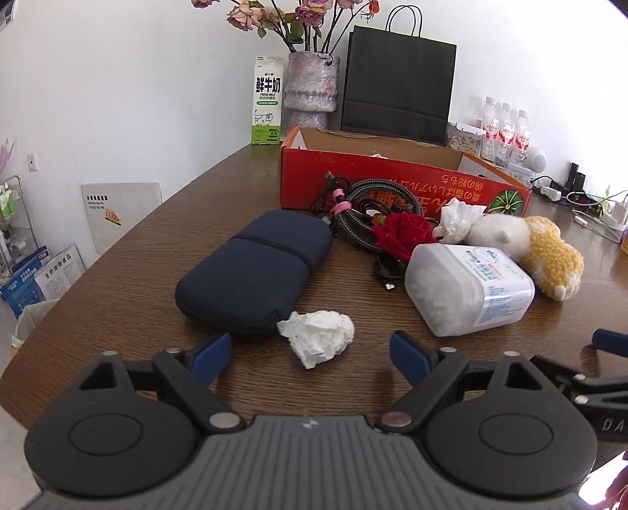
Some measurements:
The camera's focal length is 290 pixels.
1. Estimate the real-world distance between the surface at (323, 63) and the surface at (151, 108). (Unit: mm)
557
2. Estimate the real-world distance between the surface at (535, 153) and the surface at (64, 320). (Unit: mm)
1028
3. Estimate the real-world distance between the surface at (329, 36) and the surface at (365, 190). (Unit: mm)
479
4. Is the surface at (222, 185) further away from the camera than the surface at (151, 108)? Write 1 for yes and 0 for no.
0
